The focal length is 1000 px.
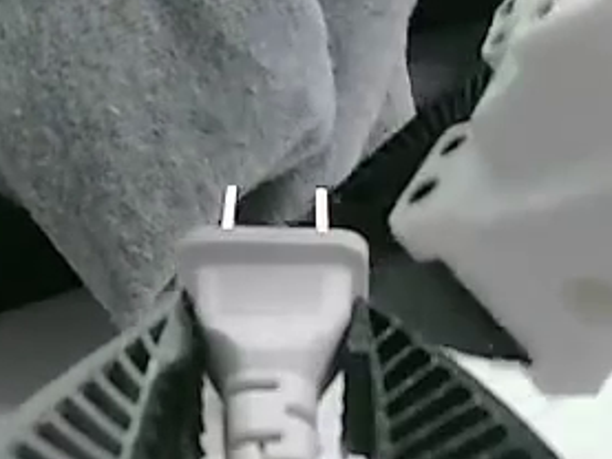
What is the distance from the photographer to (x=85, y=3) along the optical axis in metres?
0.35

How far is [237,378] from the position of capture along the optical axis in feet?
0.41

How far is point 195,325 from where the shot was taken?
0.425 ft

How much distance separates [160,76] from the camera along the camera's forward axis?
0.37 metres

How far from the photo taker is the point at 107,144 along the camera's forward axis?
0.37 meters

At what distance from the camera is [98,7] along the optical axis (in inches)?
13.88

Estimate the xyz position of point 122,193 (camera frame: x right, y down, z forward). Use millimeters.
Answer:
(-69, -14, 375)

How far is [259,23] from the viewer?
14.82 inches

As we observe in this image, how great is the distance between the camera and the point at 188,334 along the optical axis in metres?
0.13

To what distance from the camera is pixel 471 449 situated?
10.5 centimetres

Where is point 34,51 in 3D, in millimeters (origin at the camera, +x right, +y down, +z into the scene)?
(-98, -64, 353)

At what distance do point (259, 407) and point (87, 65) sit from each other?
0.856ft

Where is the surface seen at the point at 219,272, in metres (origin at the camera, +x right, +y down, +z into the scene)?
(-0.012, 0.006, 0.135)
